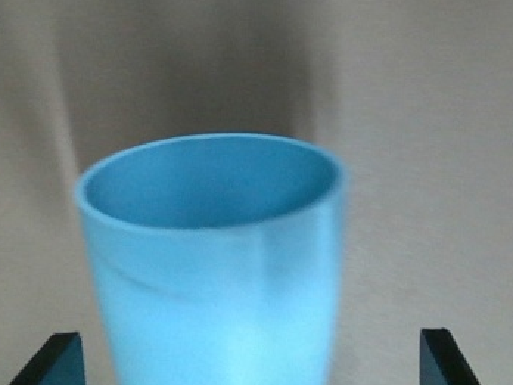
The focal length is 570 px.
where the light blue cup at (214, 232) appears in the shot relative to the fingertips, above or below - above
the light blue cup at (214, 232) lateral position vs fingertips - left 0.007 metres
